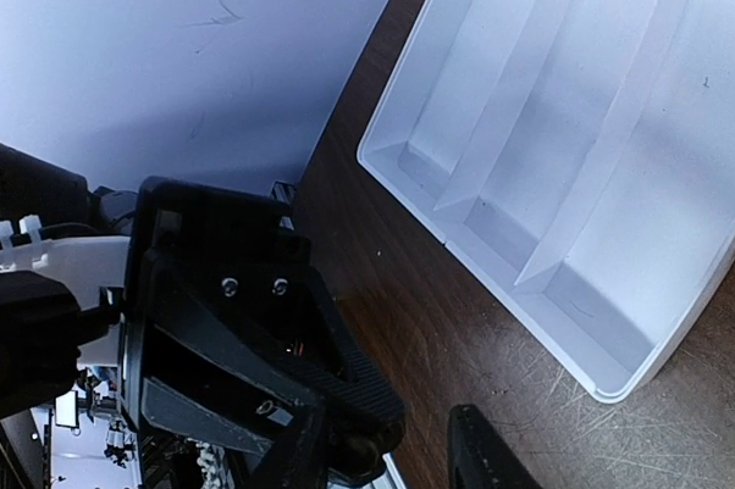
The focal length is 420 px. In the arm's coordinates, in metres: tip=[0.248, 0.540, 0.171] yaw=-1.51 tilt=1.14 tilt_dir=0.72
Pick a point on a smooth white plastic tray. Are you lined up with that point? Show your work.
Smooth white plastic tray: pixel (568, 122)
Spot straight below the gripper: (390, 425)
Offset right in the image ≈ -0.005 m (measured parallel to the ground, though from here the point appears right of the landing spot)
Offset up in the image ≈ 0.146 m
Image right, in the arm's axes = (cos(yaw), sin(yaw)) = (cos(-1.51), sin(-1.51)) = (0.061, -0.998)
Image up, in the arm's axes = (-sin(yaw), cos(yaw)) = (0.998, 0.061)
Move = offset right · image right + offset up · image up = -0.005 · (0.061, -0.998) + 0.146 · (0.998, 0.061) = (0.145, 0.014) m
Goal = tip + move = (0.248, 0.540) + (0.145, 0.014) = (0.393, 0.554) m
Distance to move = √(0.145² + 0.014²) = 0.146 m
Lined up (within 0.02 m)? 0.146 ≥ 0.02, so no
